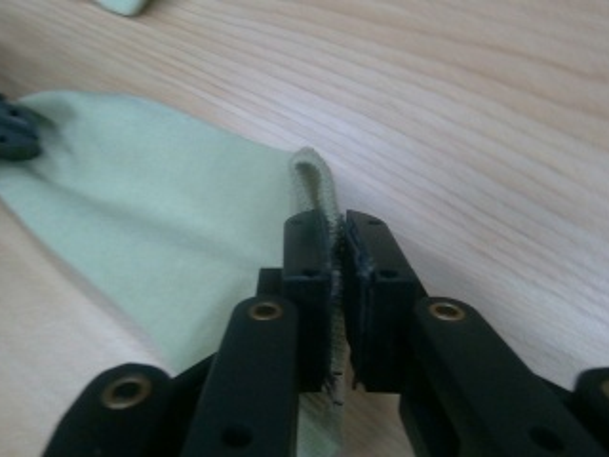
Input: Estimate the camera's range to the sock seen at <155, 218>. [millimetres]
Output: 154 millimetres
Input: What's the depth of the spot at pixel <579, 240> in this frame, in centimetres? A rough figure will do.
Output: 14 centimetres
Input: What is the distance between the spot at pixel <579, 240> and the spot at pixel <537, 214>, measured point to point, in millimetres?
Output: 15 millimetres
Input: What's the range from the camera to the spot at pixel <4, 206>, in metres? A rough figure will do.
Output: 0.17 metres
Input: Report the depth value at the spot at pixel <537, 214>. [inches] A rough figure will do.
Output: 6 inches
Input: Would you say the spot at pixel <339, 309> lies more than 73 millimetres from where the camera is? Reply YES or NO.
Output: YES
